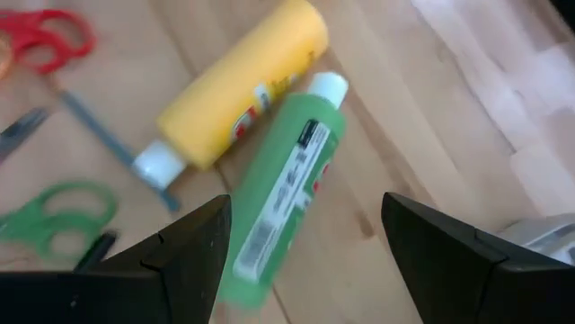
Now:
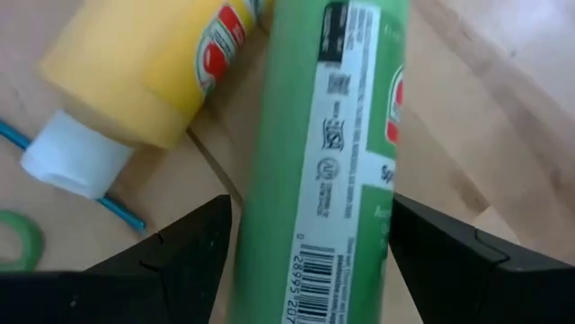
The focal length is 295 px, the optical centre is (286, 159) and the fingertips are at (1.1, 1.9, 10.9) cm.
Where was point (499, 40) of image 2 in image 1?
[400, 146]
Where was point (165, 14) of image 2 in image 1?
[223, 107]
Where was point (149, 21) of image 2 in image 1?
[215, 109]
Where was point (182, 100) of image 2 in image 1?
[221, 147]
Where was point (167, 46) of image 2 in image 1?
[220, 122]
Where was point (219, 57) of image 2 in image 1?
[242, 129]
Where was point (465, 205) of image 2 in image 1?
[361, 230]
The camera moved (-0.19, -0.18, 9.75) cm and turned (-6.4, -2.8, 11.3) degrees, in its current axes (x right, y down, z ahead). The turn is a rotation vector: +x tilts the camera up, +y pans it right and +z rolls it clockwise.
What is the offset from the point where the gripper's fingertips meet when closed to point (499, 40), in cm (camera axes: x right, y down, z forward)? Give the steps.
Match in image 1: (400, 146)
Lens distortion: small
Without the rotation = (400, 146) rotated by (6.4, 2.8, -11.3) degrees = (410, 88)
Shift in x = 410 - 499 = -89 px
Pixels from centre = 410 - 286 = 124 px
Depth = (focal length * move right - pixels from centre * move ahead) / shift = (295 * (-0.19) - 124 * 9.75) / (-89) = (-56.05 - 1209) / (-89) = -1265.05 / (-89) = 14.2 cm
Right of the camera ≈ 10.4 cm
Down from the camera ≈ -5.8 cm
From the fingertips = (right, down, depth) - fingertips = (10.4, -5.8, 14.2) - (1.1, 1.9, 10.9) = (9.3, -7.7, 3.3) cm
If I closed now, would that point be between the fingertips? no
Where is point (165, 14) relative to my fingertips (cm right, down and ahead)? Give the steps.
Match in image 1: (223, 107)
Lens distortion: small
Without the rotation = (223, 107) rotated by (6.4, 2.8, -11.3) degrees = (224, 85)
Shift in y = 85 - 14 = 71 px
Pixels from centre = 85 - 159 = -74 px
Depth = (focal length * move down - pixels from centre * move ahead) / shift = (295 * (-0.18) - (-74) * 9.75) / 71 = (-53.1 - (-721.5)) / 71 = 668.4 / 71 = 9.4 cm
Right of the camera = (x - centre x) * depth / focal length = (165 - 286) * 9.4 / 295 = -3.9 cm
Down from the camera = (y - centre y) * depth / focal length = (14 - 159) * 9.4 / 295 = -4.6 cm
From the fingertips = (right, down, depth) - fingertips = (-3.9, -4.6, 9.4) - (1.1, 1.9, 10.9) = (-5.0, -6.5, -1.5) cm
If I closed now, would that point be between the fingertips? no
